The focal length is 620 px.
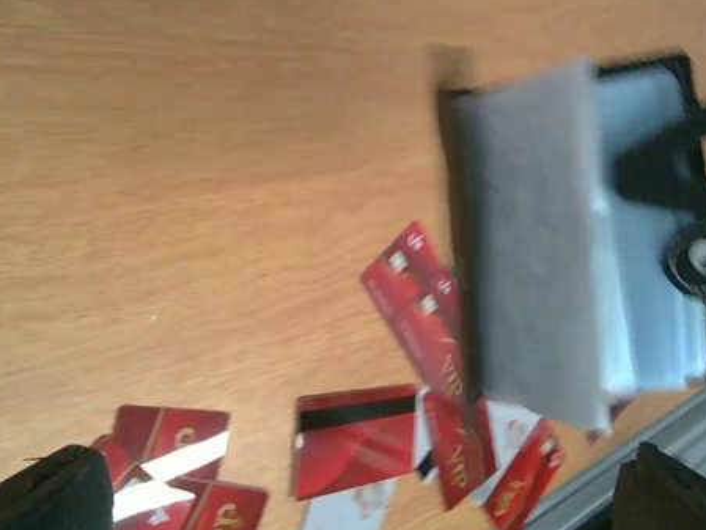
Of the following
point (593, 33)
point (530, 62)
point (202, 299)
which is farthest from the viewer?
point (593, 33)

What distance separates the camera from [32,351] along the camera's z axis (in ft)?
0.774

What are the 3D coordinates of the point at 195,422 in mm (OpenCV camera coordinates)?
(-72, 72, 281)

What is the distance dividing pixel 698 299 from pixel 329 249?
181 mm

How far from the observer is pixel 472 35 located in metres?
0.373

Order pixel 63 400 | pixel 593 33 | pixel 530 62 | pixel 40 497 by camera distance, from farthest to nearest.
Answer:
pixel 593 33 → pixel 530 62 → pixel 63 400 → pixel 40 497

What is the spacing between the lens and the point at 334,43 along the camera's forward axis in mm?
311

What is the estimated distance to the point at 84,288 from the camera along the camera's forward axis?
246mm

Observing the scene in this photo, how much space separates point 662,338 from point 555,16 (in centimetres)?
31.3

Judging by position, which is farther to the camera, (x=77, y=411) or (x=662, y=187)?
(x=77, y=411)

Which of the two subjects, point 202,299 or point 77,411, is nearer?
point 77,411

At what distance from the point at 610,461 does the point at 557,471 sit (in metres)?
0.081

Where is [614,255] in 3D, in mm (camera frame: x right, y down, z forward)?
(78, -3, 183)

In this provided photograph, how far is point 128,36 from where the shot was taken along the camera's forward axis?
0.249 meters

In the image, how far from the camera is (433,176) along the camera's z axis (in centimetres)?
36.2

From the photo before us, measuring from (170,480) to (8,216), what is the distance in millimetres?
132

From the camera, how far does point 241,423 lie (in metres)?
0.296

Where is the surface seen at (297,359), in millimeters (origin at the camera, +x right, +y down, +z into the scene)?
(-28, 48, 313)

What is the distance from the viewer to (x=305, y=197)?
1.011 ft

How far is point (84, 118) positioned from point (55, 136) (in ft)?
0.043

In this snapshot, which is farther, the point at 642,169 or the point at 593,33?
the point at 593,33

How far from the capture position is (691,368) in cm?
18.1
